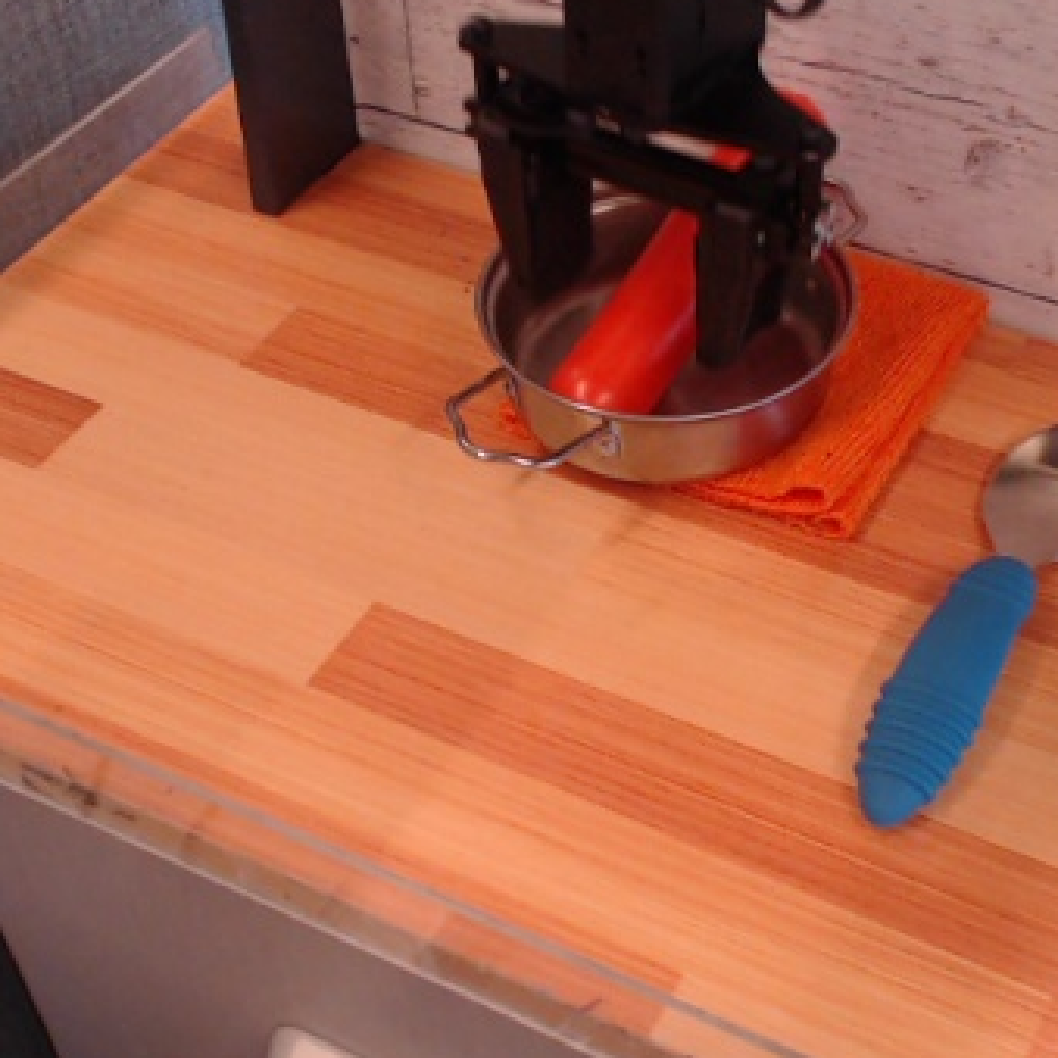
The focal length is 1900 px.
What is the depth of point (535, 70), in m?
0.447
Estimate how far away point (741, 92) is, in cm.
43.8
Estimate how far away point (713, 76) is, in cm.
44.3
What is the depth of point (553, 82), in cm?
44.4
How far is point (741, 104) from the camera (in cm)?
43.4
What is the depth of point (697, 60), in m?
0.433
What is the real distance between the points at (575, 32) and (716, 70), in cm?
3.5
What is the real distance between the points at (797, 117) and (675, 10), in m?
0.037
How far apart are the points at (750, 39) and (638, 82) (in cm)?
3.9
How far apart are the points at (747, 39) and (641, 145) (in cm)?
3.5
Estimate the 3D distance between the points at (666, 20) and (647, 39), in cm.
0.6
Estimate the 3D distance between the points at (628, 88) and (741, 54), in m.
0.035
